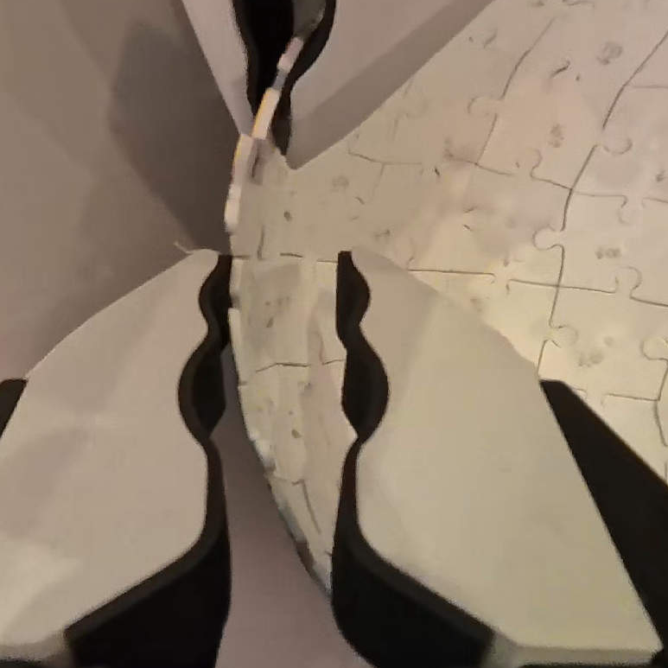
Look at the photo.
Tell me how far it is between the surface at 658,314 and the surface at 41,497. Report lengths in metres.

0.137

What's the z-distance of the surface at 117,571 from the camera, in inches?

2.7

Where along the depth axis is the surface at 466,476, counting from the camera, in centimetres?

8.1

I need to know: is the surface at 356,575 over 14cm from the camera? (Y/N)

N

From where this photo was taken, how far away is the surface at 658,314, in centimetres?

16.2

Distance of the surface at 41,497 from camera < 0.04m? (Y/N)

N

